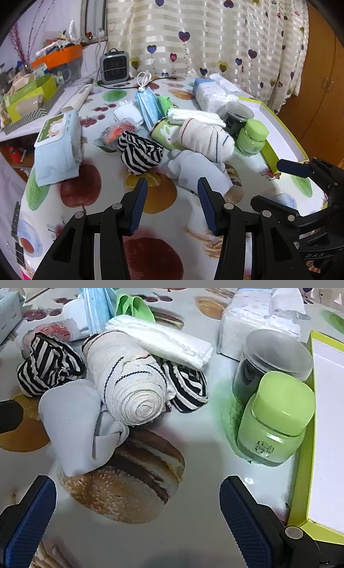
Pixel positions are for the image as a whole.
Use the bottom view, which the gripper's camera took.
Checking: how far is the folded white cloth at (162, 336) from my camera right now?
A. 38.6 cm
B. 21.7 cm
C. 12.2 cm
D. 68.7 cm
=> B
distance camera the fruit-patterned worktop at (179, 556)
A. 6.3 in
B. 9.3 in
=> A
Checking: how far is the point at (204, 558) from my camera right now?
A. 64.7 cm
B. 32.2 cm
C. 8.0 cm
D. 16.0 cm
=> D
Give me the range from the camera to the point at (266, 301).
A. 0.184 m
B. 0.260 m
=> B
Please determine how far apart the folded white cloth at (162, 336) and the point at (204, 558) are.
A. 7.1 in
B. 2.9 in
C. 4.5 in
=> A
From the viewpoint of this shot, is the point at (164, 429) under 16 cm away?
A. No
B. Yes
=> A
